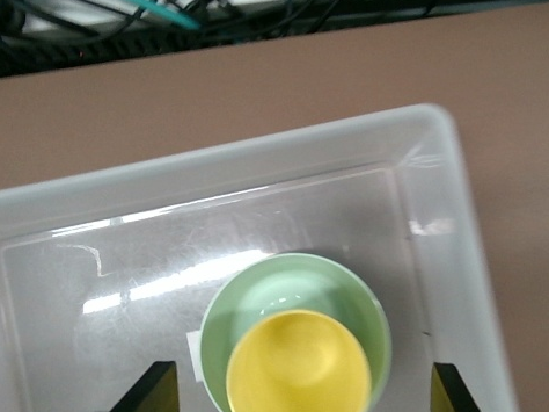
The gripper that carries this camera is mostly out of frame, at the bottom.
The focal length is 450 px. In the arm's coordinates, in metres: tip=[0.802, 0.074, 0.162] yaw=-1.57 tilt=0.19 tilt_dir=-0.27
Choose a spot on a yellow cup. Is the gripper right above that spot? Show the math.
Yellow cup: at (299, 370)
Spot straight below the gripper: (307, 336)
Error right in the image ≈ -0.006 m
Error up in the image ≈ -0.023 m
Image right, in the arm's axes = (cos(yaw), sin(yaw)) = (cos(-1.57), sin(-1.57)) = (0.001, -1.000)
Image up, in the arm's axes = (-sin(yaw), cos(yaw)) = (1.000, 0.001)
Move = error right · image right + error up · image up = -0.006 · (0.001, -1.000) + (-0.023) · (1.000, 0.001) = (-0.023, 0.006) m
Target = tip + move = (0.802, 0.074) + (-0.023, 0.006) = (0.779, 0.080) m
Distance to move = √((-0.023)² + 0.006²) = 0.024 m
Lined up (within 0.02 m)? 0.024 ≥ 0.02, so no
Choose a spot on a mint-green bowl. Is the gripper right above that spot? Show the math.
Mint-green bowl: at (286, 281)
Spot straight below the gripper: (307, 336)
Error right in the image ≈ -0.014 m
Error up in the image ≈ 0.036 m
Image right, in the arm's axes = (cos(yaw), sin(yaw)) = (cos(-1.57), sin(-1.57)) = (0.001, -1.000)
Image up, in the arm's axes = (-sin(yaw), cos(yaw)) = (1.000, 0.001)
Move = error right · image right + error up · image up = -0.014 · (0.001, -1.000) + 0.036 · (1.000, 0.001) = (0.036, 0.014) m
Target = tip + move = (0.802, 0.074) + (0.036, 0.014) = (0.838, 0.088) m
Distance to move = √(0.036² + 0.014²) = 0.039 m
Lined up (within 0.02 m)? 0.039 ≥ 0.02, so no
